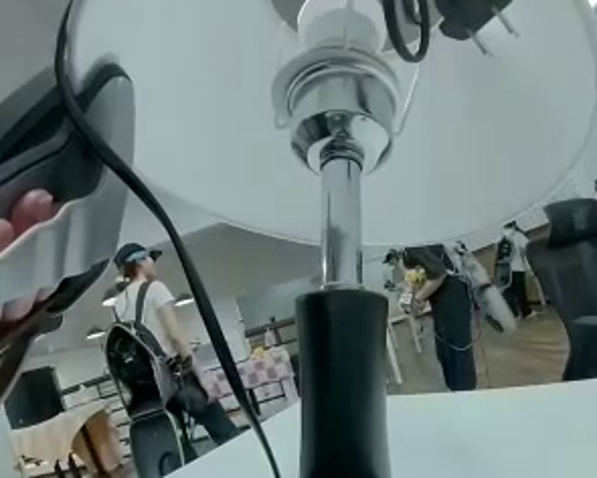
Tell me how far into the scene the spot at pixel x=587, y=274 sits, measured from the camera. [centimeters] A rough figure will do. Digits only.
88
Is the camera closer to the spot at pixel x=144, y=274 than to the spot at pixel x=152, y=424? Write 1 for yes and 0 for no.
0
Report the depth value at the spot at pixel x=235, y=476. [centimeters] A rough figure will do. Digits only.
37
Which is closer to where the photo was taken from, the spot at pixel x=94, y=458 or the spot at pixel x=63, y=454?
spot at pixel x=63, y=454
